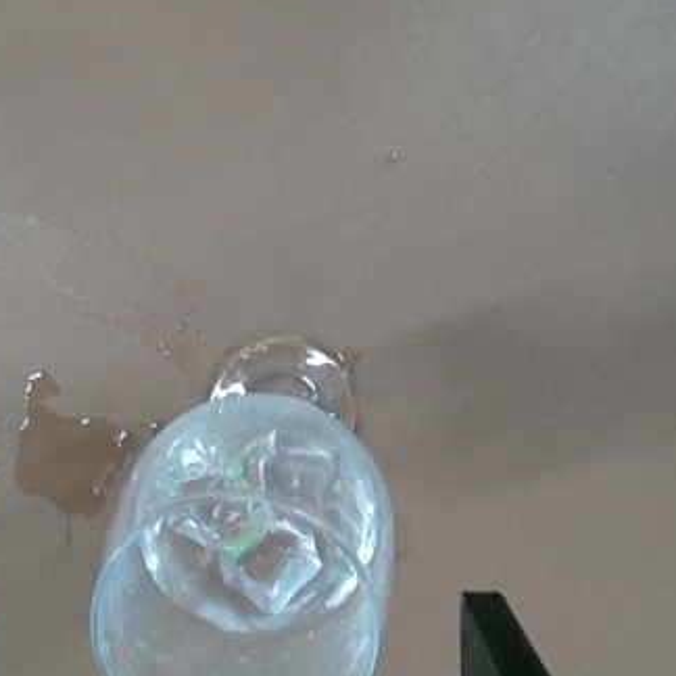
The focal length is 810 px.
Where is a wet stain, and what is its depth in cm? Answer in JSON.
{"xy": [71, 460], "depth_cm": 37.9}
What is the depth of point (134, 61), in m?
0.354
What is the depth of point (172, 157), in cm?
35.9
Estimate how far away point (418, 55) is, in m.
0.347
